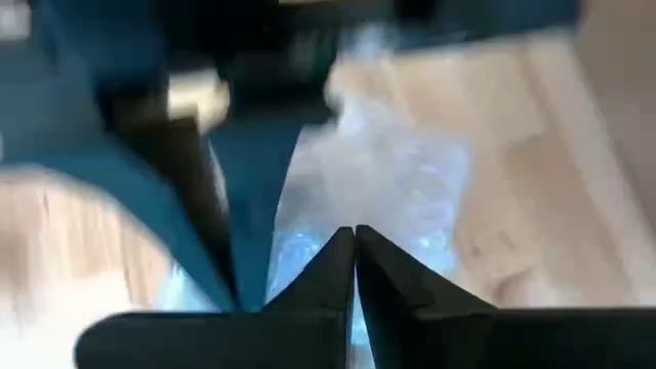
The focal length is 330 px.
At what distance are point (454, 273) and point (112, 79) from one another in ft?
0.68

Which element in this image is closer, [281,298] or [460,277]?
[281,298]

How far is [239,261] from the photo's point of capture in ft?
0.33

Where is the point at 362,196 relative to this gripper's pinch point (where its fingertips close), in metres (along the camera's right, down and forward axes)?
(0.012, -0.012, 0.111)

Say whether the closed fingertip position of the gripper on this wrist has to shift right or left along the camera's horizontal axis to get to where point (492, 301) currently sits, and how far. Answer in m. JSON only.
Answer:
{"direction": "right", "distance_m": 0.094}

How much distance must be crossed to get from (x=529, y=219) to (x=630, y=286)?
0.245 ft

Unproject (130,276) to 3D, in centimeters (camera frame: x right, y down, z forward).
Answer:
(-12.8, 5.8, 21.4)

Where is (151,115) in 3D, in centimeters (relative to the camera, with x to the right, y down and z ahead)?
(-4.2, -1.7, 7.8)

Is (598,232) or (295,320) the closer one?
(295,320)

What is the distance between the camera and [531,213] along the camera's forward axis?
0.22m

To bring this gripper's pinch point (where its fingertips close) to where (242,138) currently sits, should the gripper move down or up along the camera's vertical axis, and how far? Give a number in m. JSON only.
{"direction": "up", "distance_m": 0.030}

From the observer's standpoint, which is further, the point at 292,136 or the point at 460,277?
the point at 460,277

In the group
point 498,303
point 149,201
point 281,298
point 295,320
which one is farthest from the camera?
point 498,303

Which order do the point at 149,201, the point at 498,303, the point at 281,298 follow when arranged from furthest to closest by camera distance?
the point at 498,303 → the point at 149,201 → the point at 281,298

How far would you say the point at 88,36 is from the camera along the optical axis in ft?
0.20

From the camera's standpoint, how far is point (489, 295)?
0.691ft

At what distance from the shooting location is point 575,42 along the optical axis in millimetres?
236

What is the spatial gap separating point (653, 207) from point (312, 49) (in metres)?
0.27

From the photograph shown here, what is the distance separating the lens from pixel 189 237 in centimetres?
9.4

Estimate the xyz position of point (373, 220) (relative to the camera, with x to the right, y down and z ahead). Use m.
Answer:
(0.030, 0.023, 0.218)

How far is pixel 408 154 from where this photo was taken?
0.23 metres

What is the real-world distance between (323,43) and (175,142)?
0.04 metres

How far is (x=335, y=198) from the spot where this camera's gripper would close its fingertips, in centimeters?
11.2

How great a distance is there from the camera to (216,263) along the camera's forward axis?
0.332 ft

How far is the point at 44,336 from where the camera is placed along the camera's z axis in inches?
8.19

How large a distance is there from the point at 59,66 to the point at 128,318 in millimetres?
57
